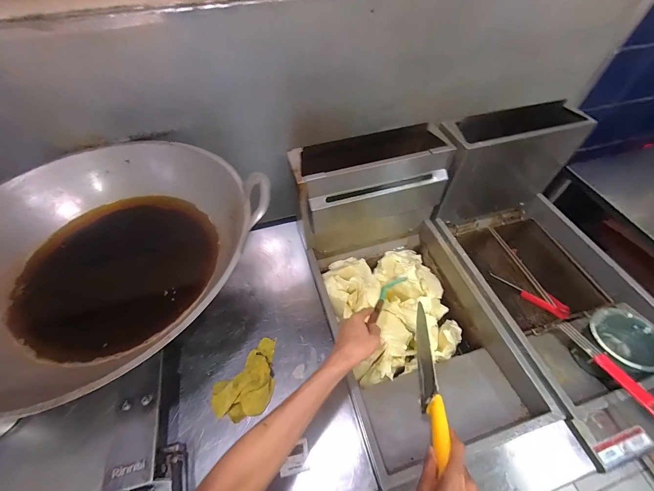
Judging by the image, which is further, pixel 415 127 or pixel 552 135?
pixel 552 135

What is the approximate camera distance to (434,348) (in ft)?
2.444

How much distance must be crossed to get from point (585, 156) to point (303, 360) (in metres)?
1.519

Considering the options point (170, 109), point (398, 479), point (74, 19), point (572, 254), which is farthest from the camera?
point (572, 254)

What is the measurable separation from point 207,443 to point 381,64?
97.2cm

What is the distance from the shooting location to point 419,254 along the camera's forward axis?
983mm

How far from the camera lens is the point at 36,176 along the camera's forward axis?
0.649 metres

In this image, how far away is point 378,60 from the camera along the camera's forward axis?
0.746 meters

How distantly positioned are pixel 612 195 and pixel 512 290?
149.3 cm

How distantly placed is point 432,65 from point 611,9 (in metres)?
0.518

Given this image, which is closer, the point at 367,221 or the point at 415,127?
the point at 415,127

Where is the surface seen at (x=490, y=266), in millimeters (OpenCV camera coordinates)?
(568, 72, 1004)

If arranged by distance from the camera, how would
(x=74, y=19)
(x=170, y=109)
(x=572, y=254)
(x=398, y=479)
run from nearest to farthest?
(x=398, y=479), (x=74, y=19), (x=170, y=109), (x=572, y=254)

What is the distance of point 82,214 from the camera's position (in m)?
0.698

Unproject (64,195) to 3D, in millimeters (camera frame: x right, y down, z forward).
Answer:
(-609, -116, 671)

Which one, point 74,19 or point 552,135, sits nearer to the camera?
point 74,19

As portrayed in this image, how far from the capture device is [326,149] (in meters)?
0.725

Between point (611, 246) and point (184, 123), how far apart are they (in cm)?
210.9

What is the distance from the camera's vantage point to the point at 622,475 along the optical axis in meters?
1.196

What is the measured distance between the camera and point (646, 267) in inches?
59.54

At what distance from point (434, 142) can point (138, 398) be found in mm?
892

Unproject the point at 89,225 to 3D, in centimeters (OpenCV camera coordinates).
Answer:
(-59.5, -5.1, 72.2)

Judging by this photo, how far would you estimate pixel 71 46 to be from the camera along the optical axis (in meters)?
0.660
